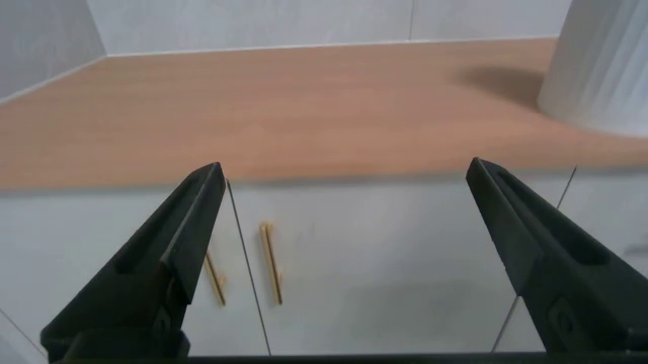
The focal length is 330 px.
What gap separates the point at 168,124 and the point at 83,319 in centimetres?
41.9

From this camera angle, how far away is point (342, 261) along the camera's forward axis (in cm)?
42.2

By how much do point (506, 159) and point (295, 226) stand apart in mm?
237

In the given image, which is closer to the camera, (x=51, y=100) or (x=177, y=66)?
(x=51, y=100)

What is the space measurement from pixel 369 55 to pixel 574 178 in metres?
0.51

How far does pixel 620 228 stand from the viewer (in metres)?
0.41

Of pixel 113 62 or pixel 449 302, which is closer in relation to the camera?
pixel 449 302

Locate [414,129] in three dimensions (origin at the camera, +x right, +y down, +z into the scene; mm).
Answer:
(115, -69, 399)

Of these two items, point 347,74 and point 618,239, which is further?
point 347,74

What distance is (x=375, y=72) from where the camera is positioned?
0.62 metres

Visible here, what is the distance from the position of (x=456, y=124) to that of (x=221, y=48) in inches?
25.77

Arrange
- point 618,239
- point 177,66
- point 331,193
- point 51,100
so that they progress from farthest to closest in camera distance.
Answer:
point 177,66 > point 51,100 > point 618,239 > point 331,193

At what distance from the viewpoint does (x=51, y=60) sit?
0.66 m

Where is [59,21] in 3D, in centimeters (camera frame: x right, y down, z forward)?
(-54.7, -34.7, 68.2)

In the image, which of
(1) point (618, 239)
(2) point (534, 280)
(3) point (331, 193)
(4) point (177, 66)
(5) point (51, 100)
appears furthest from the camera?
(4) point (177, 66)

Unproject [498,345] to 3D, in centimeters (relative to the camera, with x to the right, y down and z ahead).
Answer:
(31.7, 28.2, 57.5)

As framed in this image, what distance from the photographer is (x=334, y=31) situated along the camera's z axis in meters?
0.81

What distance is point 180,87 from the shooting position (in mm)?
582

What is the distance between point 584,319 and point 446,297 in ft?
1.48

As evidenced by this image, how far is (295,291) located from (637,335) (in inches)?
16.77

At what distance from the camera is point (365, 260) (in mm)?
422

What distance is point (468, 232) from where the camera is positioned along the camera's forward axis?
397mm

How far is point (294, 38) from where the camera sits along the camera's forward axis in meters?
0.82
